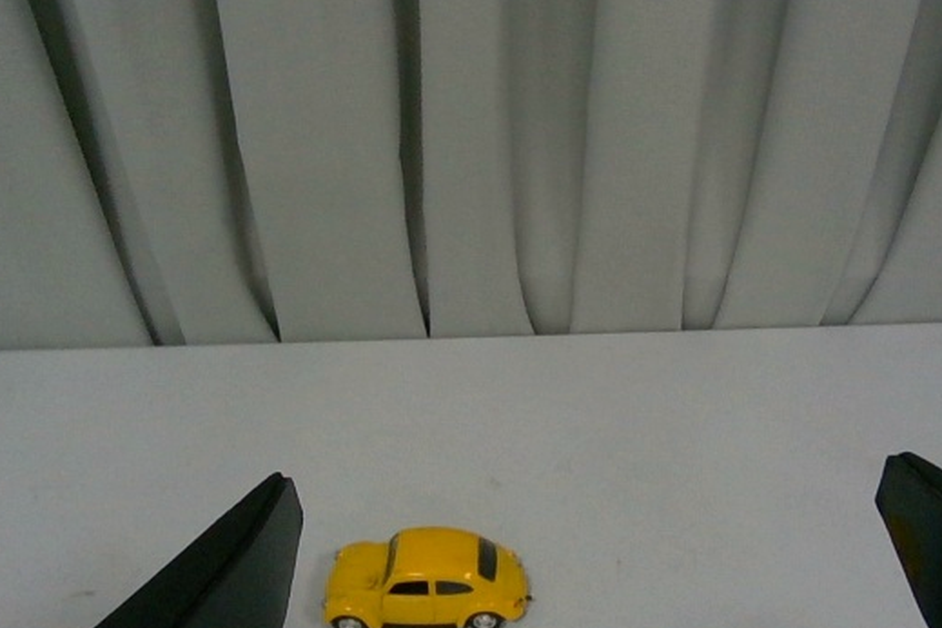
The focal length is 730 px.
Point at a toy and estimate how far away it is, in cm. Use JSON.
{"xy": [436, 578], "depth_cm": 36.6}
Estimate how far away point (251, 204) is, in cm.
52.5
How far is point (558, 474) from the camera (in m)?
0.488
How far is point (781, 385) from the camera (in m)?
0.567
